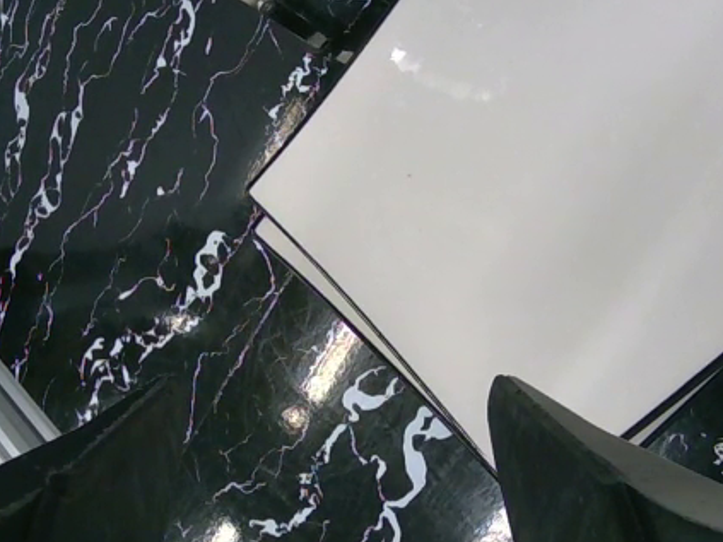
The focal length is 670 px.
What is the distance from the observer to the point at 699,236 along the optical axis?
0.27 metres

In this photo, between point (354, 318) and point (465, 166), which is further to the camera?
point (354, 318)

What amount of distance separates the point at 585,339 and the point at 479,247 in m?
0.06

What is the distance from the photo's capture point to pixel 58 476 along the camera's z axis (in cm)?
8.6

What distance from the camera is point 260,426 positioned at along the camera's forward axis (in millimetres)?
394

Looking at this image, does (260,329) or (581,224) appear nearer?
(581,224)

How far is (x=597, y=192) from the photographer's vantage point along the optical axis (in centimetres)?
29.0

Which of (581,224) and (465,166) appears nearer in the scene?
(581,224)

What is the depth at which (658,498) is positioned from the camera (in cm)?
7.8

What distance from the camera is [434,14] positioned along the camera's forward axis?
32.0 centimetres

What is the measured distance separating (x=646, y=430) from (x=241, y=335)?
0.23 metres

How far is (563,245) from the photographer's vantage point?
296 millimetres

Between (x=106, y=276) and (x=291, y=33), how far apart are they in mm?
205

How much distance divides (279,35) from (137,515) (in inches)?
13.03

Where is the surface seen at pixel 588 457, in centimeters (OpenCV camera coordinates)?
(3.2, 2.6, 9.4)

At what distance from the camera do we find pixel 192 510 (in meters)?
0.42

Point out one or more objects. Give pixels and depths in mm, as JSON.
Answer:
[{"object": "plain cream square plate", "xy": [593, 144], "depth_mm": 291}]

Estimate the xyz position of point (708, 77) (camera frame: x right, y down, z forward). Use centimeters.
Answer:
(13.7, -7.6, 26.9)
